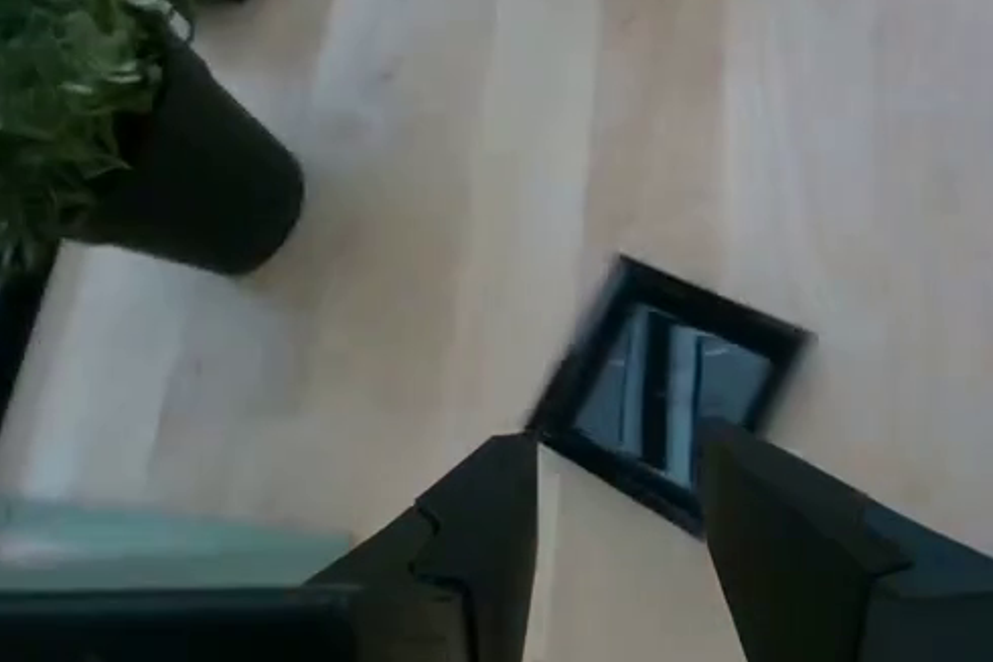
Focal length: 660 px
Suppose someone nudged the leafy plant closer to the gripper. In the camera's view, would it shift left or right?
right
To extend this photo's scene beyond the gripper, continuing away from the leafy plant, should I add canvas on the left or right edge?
right
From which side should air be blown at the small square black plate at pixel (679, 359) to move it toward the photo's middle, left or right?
right
